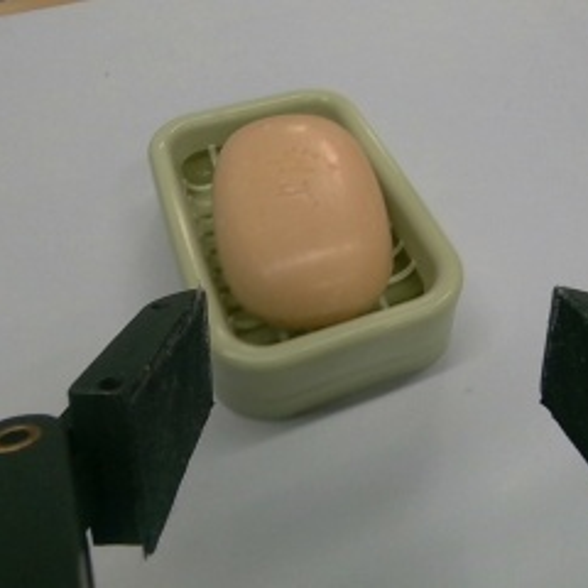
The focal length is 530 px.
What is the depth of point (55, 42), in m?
0.307
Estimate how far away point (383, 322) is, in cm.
15.5
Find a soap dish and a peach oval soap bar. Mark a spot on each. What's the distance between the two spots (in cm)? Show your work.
Soap dish: at (282, 371), depth: about 15.1 cm
Peach oval soap bar: at (300, 219), depth: about 16.4 cm
Offset across the image: about 4.5 cm
Depth offset = 16.4 - 15.1 = 1.3 cm
Straight-line distance = sqrt(offset across the image^2 + depth offset^2) = sqrt(4.5^2 + 1.3^2) = 4.7 cm
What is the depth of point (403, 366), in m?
0.173
